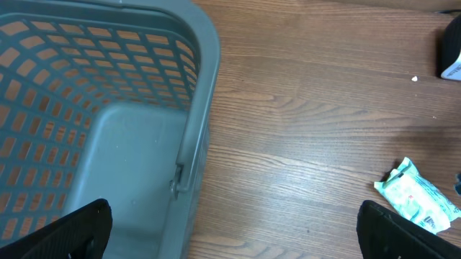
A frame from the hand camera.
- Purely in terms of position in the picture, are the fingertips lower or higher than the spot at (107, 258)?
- In the picture, the fingertips appear higher than the spot at (107, 258).
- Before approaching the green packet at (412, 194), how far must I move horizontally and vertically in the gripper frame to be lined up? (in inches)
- It's 12.0 in right and 7.8 in down.
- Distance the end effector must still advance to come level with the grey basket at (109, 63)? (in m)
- Something like 0.278 m.
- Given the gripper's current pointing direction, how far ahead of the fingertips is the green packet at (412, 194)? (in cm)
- Around 23.4 cm to go.
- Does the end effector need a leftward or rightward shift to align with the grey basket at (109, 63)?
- Looks like left.
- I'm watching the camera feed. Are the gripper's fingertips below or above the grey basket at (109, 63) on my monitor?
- The gripper's fingertips appear below the grey basket at (109, 63) in the frame.
